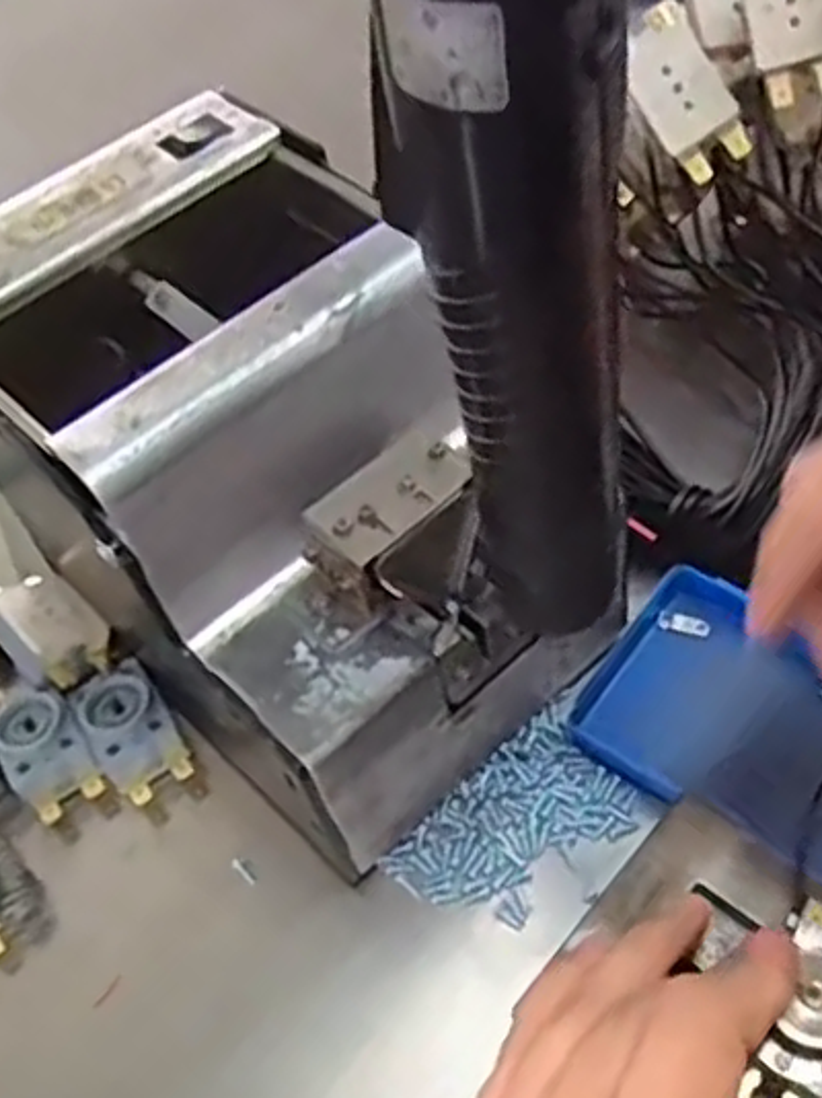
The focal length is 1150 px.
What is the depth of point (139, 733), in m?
0.37
